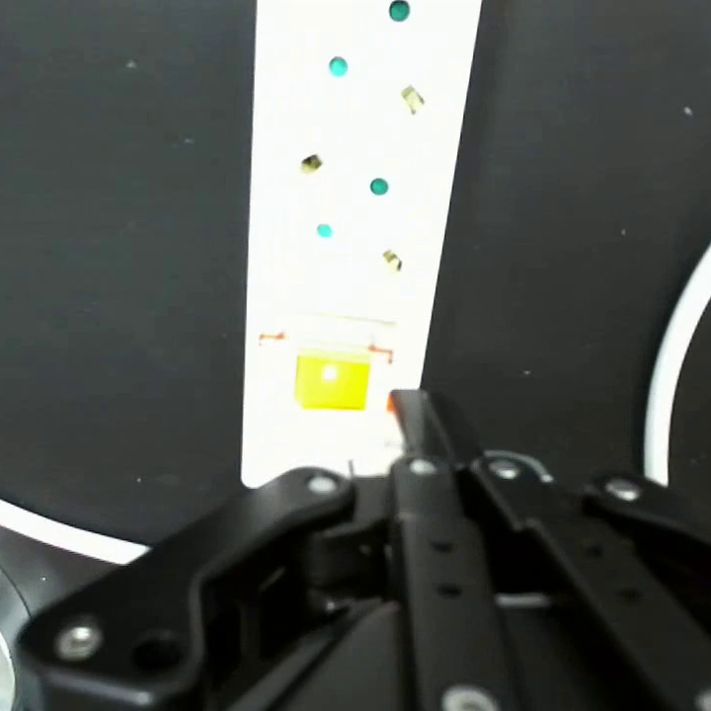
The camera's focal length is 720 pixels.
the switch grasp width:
20 mm
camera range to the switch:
204 mm
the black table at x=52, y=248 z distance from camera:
242 mm
